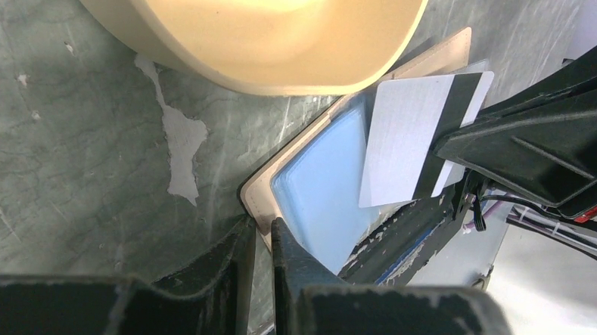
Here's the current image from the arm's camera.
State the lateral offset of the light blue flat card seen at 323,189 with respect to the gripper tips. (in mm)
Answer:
It comes to 31 mm to the right.
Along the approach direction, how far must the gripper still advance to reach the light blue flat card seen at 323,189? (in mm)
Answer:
Estimated 23 mm.
